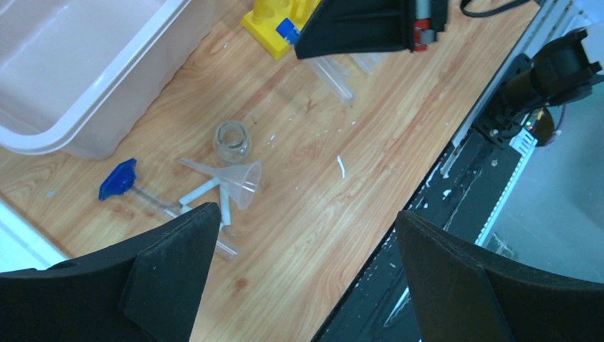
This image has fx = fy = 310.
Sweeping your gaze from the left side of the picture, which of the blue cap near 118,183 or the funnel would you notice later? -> The funnel
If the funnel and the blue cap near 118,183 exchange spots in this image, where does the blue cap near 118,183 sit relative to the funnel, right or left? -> Right
